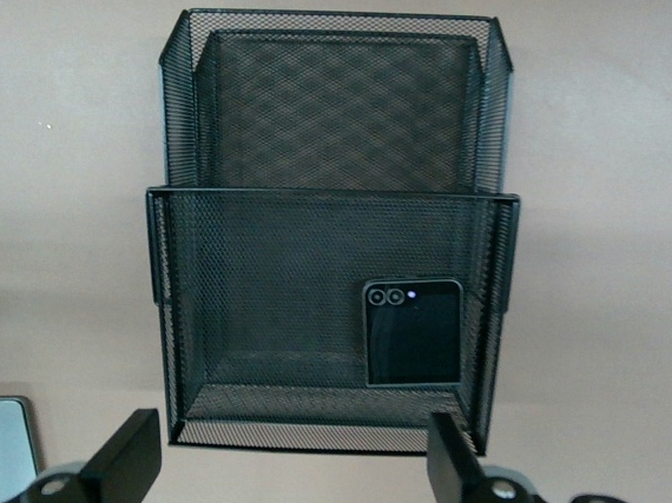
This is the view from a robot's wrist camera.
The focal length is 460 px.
What is the projected distance from the fingertips to the black flip phone at (413, 315) along the approach direction?
Options: 0.322 m | 0.169 m | 0.088 m
=> 0.169 m
Should the hand be moved left or right to match up with the black flip phone at (413, 315)?
Options: right | left
=> right
